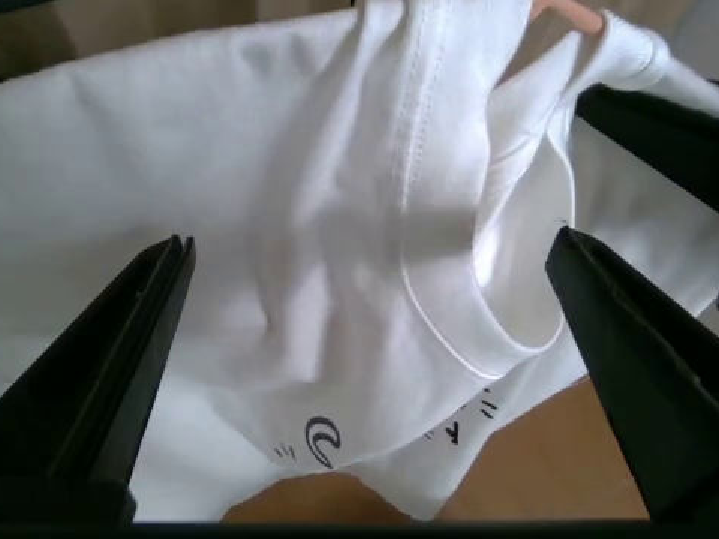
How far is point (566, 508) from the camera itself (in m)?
1.247

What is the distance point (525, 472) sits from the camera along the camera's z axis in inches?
50.50

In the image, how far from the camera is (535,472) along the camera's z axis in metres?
1.285

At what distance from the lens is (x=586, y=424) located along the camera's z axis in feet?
4.452

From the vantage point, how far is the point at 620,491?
1.277 meters
